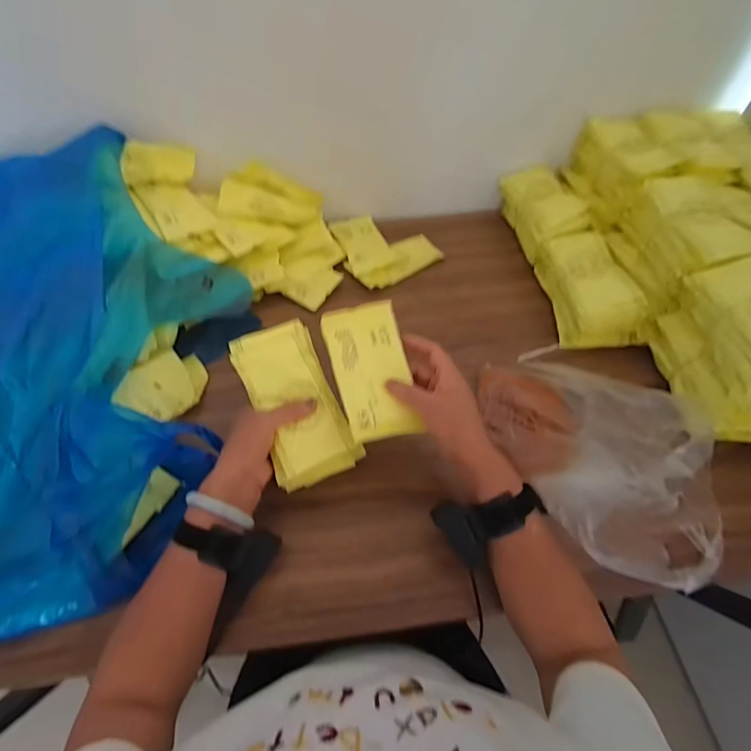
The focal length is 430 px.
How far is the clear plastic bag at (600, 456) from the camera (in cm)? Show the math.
Edge pixels: (479, 378), (712, 579)
True size ≈ 37.6 cm
Size in the image = √((712 − 479)² + (579 − 378)²) = 308 px
Distance = focal length × true size ÷ size in the image = 430 × 37.6 ÷ 308 = 52.5 cm
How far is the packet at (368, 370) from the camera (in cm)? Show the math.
Edge pixels: (353, 307), (390, 438)
True size ≈ 15.2 cm
Size in the image = √((390 − 353)² + (438 − 307)²) = 136 px
Distance = focal length × true size ÷ size in the image = 430 × 15.2 ÷ 136 = 48.1 cm
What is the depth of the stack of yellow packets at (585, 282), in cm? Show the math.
Edge pixels: (590, 231), (590, 348)
True size ≈ 18.4 cm
Size in the image = 348 − 231 = 117 px
Distance = focal length × true size ÷ size in the image = 430 × 18.4 ÷ 117 = 67.6 cm
